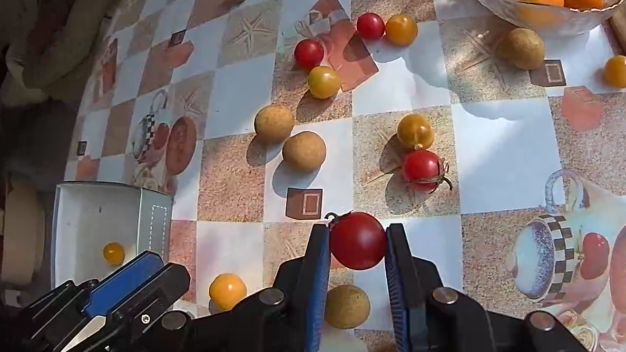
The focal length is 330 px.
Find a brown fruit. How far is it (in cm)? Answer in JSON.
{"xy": [303, 151], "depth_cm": 18.7}
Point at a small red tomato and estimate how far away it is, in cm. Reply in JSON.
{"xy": [309, 54], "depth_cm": 21.3}
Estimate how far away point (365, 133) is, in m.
0.201
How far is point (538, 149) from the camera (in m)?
0.166
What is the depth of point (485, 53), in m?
0.191
